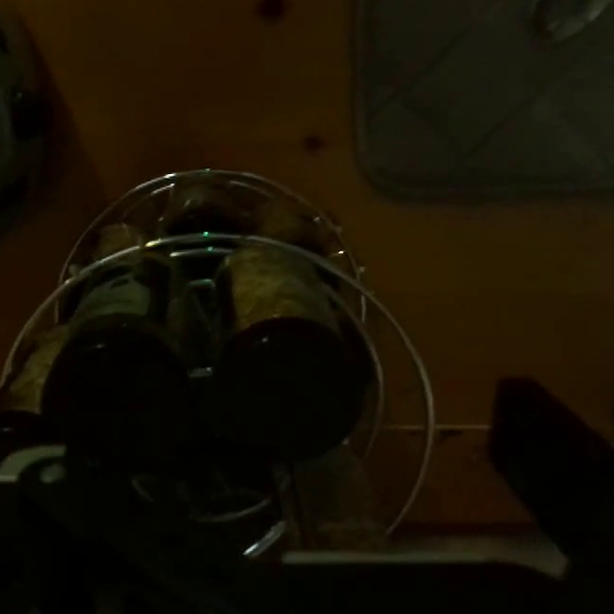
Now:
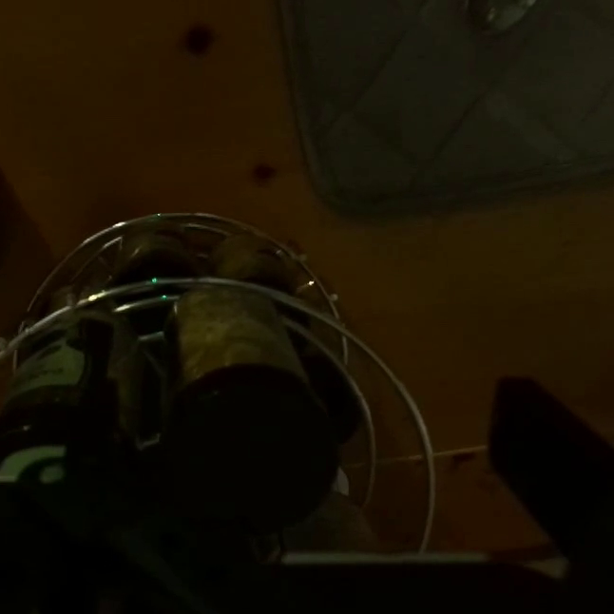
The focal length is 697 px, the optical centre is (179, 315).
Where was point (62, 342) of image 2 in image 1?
[129, 277]
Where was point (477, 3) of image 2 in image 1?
[541, 10]
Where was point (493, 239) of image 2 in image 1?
[516, 236]
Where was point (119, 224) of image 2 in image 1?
[171, 174]
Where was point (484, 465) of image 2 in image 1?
[473, 445]
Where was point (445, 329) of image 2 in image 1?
[456, 313]
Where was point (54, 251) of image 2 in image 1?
[105, 190]
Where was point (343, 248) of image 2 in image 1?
[375, 225]
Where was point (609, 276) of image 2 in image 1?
out of view
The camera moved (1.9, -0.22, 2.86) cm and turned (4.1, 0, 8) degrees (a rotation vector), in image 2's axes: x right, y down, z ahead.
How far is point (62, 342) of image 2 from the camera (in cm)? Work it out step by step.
In image 1: (129, 277)
Lens distortion: small
Corrected for the turn = (129, 277) rotated by (-4.1, 0, -8) degrees = (128, 334)
Disparity in x = 128 − 62 = 66 px
Pixels from centre = 128 − 179 = -51 px
Depth = (focal length × move right − pixels from centre × move ahead) ÷ disparity = (697 × 1.9 − (-51) × 2.86) ÷ 66 = (1324.3 − (-145.86)) ÷ 66 = 1470.16 ÷ 66 = 22.3 cm
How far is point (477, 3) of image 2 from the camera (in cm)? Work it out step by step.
In image 1: (541, 10)
Lens distortion: small
Corrected for the turn = (541, 10) rotated by (-4.1, 0, -8) degrees = (489, 22)
Disparity in y = 22 − 3 = 19 px
Pixels from centre = 22 − 315 = -293 px
Depth = (focal length × move down − pixels from centre × move ahead) ÷ disparity = (697 × (-0.22) − (-293) × 2.86) ÷ 19 = (-153.34 − (-837.98)) ÷ 19 = 684.64 ÷ 19 = 36.0 cm
